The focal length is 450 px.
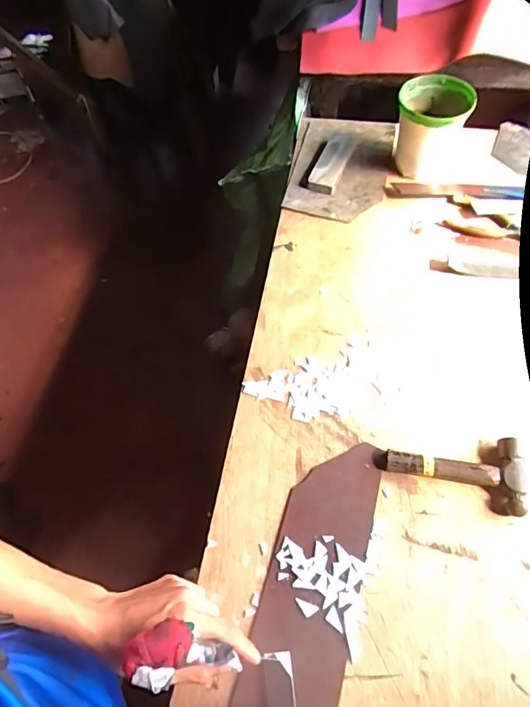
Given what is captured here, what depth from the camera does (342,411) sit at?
0.59 m

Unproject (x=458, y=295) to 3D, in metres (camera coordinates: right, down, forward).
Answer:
(0.290, -0.087, 0.673)

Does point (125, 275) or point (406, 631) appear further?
point (125, 275)

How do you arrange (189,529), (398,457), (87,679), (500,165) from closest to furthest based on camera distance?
(87,679) → (398,457) → (500,165) → (189,529)

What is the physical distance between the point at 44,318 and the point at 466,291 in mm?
1509

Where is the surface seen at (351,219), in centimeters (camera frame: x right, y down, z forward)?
(14.6, -22.7, 76.0)

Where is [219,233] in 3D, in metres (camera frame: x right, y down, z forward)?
(-0.173, -0.462, 1.729)

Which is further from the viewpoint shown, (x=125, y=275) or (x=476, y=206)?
(x=125, y=275)

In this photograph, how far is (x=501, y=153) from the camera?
81.8 cm

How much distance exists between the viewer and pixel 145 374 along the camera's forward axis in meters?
1.50

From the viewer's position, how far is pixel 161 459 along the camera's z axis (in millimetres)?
1427

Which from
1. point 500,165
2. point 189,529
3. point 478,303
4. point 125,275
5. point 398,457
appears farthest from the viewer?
point 125,275

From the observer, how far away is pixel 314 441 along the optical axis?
576 millimetres

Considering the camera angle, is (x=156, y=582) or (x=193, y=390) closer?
(x=156, y=582)

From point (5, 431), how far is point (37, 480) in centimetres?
19.7

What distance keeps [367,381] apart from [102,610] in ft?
1.30

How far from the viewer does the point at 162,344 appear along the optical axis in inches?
60.69

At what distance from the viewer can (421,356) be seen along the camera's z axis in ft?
2.06

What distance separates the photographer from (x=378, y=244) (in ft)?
2.38

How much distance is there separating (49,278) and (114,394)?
66.0 centimetres

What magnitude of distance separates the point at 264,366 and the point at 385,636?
13.60 inches

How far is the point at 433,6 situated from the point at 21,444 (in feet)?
5.01

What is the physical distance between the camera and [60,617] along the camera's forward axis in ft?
1.18
